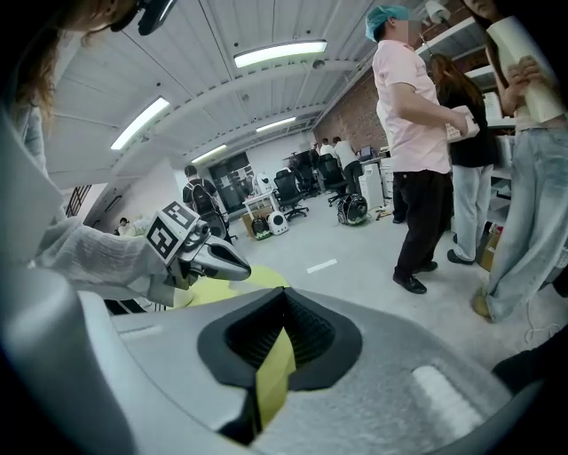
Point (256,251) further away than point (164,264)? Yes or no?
yes
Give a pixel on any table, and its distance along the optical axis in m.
(213,287), 0.40 m
